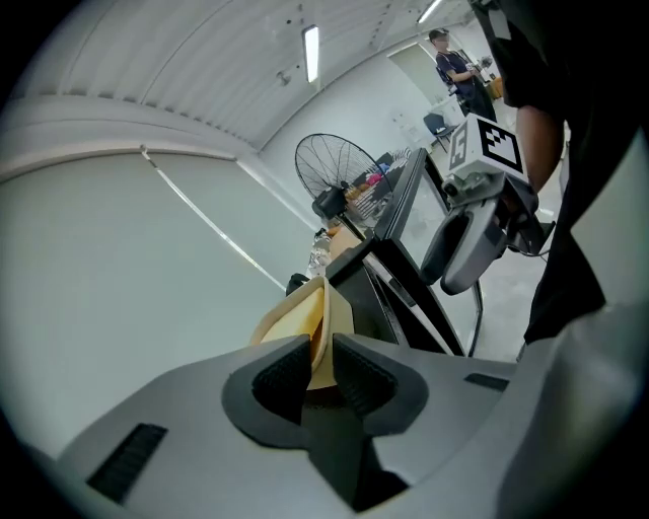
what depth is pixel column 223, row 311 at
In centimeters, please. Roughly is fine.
67 centimeters.
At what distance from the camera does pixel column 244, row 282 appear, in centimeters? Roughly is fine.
92 centimeters.
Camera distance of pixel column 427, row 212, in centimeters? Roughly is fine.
36 centimeters.
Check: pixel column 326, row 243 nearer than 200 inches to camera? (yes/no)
Yes.
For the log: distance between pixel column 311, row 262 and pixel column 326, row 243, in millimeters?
599 millimeters.
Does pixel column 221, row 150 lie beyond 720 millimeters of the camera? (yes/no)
Yes.
